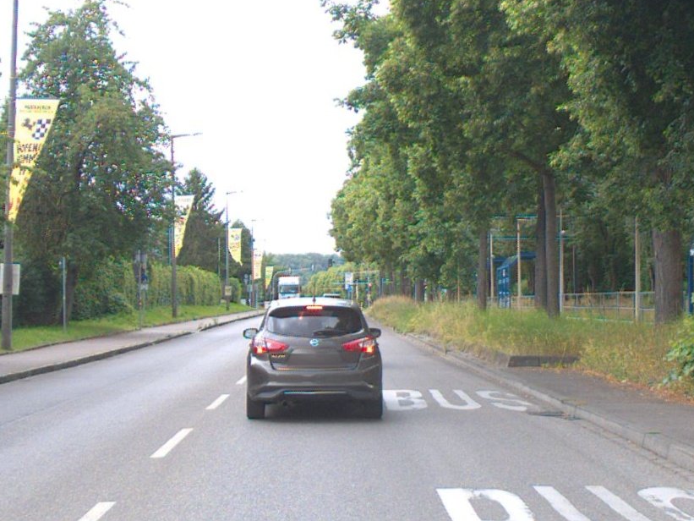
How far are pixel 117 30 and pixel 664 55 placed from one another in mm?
43935

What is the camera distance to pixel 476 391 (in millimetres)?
22694

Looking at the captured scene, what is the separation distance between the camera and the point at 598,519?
951 cm

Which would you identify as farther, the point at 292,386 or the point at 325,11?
the point at 325,11

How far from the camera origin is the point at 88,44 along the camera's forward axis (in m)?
56.8

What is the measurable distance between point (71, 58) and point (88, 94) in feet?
10.2

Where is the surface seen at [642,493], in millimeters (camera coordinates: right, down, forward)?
(2336, 1758, 10783)

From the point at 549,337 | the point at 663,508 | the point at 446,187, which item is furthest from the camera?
the point at 446,187

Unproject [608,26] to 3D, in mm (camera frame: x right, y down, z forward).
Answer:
(3456, -2946, 18162)

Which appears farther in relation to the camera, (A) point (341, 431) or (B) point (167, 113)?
(B) point (167, 113)

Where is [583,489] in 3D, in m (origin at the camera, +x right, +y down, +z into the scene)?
(1.91, 1.76, 11.02)

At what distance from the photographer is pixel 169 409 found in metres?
19.2

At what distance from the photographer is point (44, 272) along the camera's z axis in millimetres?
56692

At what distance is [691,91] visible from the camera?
2104cm

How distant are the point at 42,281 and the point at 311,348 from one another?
41.1m

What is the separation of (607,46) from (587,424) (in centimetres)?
507

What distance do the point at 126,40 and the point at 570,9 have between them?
143 feet

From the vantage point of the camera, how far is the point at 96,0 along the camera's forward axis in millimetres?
59542

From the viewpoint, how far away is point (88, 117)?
53593 mm

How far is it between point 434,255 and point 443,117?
34888mm

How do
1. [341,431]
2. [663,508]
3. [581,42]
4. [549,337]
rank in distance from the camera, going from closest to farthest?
1. [663,508]
2. [341,431]
3. [581,42]
4. [549,337]

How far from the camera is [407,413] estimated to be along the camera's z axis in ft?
60.0

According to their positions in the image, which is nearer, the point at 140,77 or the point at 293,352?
the point at 293,352
